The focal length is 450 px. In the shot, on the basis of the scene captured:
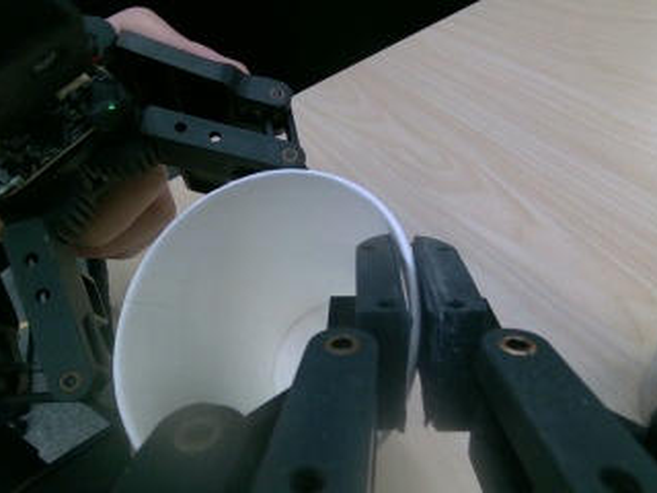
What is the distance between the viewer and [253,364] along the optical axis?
0.457 feet

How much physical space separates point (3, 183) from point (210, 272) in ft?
0.189

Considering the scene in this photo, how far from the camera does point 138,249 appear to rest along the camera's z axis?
19.8cm

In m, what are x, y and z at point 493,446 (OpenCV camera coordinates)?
(0.025, 0.030, 0.066)

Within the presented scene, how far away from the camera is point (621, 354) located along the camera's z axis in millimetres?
194

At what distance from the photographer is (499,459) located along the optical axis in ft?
0.208

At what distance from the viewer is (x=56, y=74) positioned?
0.116m

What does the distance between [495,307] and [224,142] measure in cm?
16.3

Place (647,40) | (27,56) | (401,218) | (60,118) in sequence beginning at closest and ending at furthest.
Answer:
(27,56)
(60,118)
(401,218)
(647,40)

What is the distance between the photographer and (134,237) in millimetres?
186

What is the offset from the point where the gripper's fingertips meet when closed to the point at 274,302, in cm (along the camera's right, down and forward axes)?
(-3.4, 1.1, 3.1)

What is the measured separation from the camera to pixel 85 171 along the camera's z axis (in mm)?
136

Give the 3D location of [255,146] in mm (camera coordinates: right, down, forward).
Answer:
(-23, -31, 143)

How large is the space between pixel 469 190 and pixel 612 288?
0.109 metres

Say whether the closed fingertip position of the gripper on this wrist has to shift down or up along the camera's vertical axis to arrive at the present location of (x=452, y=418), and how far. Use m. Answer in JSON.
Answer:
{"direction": "down", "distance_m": 0.023}

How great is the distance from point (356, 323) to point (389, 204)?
234 millimetres

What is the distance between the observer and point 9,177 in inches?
4.69

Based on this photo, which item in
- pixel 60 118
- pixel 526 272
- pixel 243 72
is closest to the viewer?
pixel 60 118

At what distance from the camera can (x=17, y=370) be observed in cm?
11.8

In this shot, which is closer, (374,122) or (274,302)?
(274,302)

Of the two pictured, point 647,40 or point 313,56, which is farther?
point 313,56

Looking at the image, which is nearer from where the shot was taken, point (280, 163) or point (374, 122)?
point (280, 163)

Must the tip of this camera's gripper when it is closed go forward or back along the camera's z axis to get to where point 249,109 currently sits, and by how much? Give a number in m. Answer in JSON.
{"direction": "forward", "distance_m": 0.039}

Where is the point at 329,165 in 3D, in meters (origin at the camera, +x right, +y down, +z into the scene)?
(0.001, -0.065, 0.359)

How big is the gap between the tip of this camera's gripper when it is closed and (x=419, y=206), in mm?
194

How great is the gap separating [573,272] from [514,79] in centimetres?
20.6

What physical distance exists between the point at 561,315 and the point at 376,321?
179 mm
